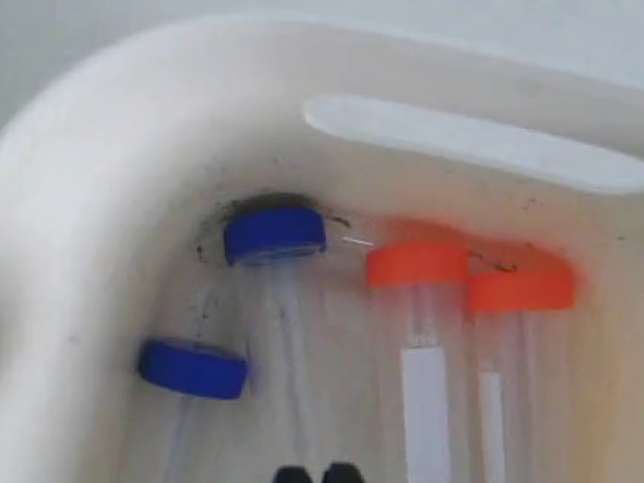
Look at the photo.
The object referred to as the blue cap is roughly thirty-two millimetres long.
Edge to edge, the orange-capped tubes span sixteen millimetres.
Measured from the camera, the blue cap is two hundred thirty millimetres away.
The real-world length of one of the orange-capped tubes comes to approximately thirty-four millimetres.
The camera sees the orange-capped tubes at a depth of two hundred forty millimetres.
